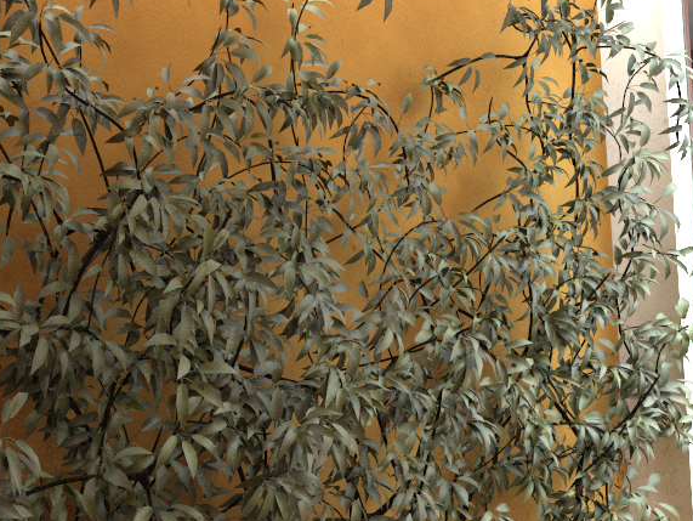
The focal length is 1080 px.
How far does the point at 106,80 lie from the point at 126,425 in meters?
0.82

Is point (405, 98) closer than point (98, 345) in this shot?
No

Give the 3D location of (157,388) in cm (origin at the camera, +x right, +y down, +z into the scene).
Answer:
(-41, 27, 229)

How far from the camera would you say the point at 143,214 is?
87.7 inches

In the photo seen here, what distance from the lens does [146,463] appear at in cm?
224

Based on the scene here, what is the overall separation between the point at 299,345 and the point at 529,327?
735 mm

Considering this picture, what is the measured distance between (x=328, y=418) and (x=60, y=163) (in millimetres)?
851

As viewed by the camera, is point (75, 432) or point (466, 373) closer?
point (75, 432)

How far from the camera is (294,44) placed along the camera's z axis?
2.63 meters

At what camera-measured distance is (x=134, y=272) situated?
2321mm

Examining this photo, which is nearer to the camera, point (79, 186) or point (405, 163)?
point (79, 186)

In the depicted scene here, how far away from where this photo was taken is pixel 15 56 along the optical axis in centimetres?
216

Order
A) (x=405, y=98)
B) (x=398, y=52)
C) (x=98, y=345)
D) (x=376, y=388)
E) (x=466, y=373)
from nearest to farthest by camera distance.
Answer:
(x=98, y=345) < (x=376, y=388) < (x=466, y=373) < (x=405, y=98) < (x=398, y=52)

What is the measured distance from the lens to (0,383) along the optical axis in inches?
86.5

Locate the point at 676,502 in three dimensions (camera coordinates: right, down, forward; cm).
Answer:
(110, 81, 361)

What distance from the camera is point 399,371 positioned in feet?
8.28

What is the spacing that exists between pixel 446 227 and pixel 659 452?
156 centimetres

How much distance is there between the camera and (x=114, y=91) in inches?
101

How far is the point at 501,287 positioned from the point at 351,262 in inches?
18.6

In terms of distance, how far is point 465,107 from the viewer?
307cm

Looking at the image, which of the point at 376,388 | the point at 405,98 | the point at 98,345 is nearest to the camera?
the point at 98,345

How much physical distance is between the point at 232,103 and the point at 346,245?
29.2 inches

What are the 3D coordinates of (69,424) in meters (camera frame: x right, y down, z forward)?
(-0.59, 0.35, 2.27)
